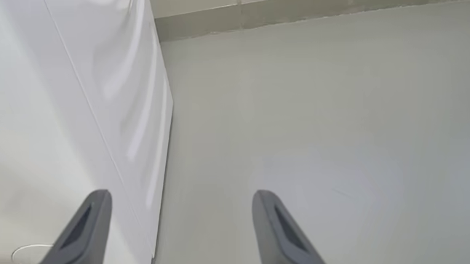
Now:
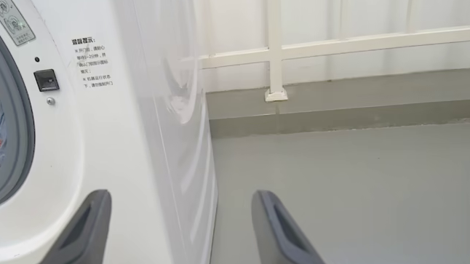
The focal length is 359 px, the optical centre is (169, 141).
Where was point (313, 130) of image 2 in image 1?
[280, 22]
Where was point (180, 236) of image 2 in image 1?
[110, 152]
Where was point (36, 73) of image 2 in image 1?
out of view
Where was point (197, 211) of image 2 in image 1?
[140, 120]
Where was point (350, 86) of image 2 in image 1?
out of view
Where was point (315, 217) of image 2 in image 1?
[282, 117]
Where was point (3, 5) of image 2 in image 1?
out of view
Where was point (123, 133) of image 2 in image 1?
out of view
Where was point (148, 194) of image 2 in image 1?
[39, 97]
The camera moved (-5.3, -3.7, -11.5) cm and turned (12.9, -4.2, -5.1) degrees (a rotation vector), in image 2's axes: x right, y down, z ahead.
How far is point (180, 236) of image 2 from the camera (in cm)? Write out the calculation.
Match in image 1: (110, 152)
Lens distortion: small
With the camera's turn undone = (110, 152) rotated by (-12.9, 4.2, 5.1) degrees = (131, 230)
Shift in x = 131 - 180 = -49 px
Pixels from centre = 131 - 169 = -38 px
Depth = (focal length * move right - pixels from centre * move ahead) / shift = (359 * (-5.3) - (-38) * (-11.5)) / (-49) = (-1902.7 - 437) / (-49) = -2339.7 / (-49) = 47.7 cm
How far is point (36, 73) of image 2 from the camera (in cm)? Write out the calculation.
Match in image 1: out of view, so can't triangulate
Depth by eye: about 35.9 cm
